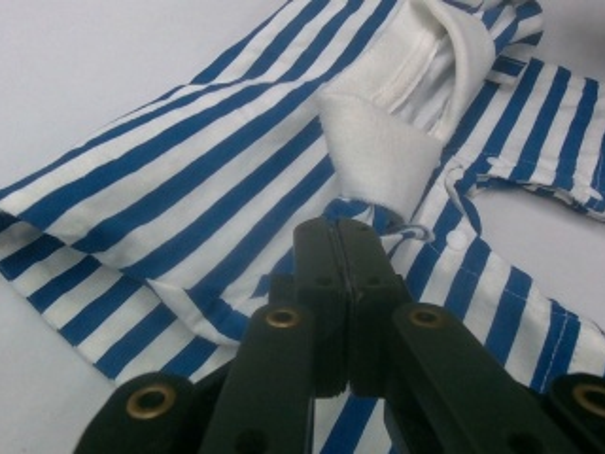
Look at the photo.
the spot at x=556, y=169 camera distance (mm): 214
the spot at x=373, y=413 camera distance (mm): 139
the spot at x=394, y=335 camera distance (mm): 70
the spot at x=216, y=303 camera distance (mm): 150
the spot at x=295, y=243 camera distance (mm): 98
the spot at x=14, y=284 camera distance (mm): 151
